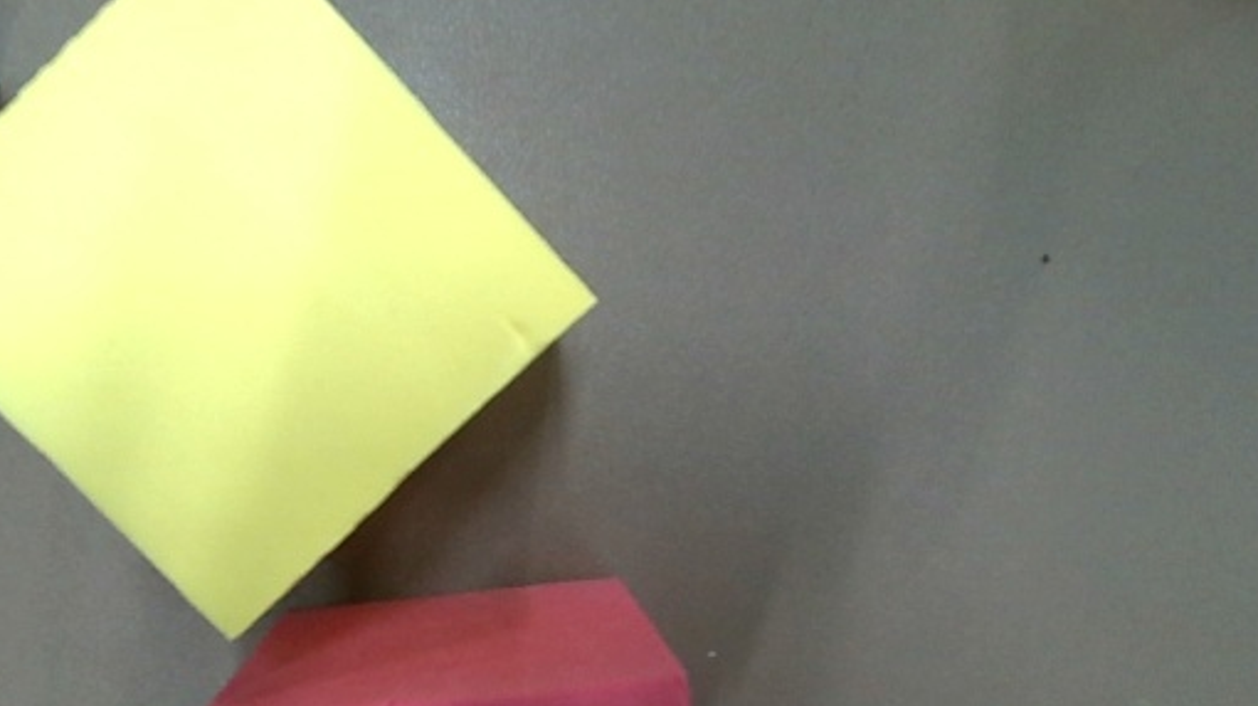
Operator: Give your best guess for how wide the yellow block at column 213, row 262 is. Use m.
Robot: 0.061 meters
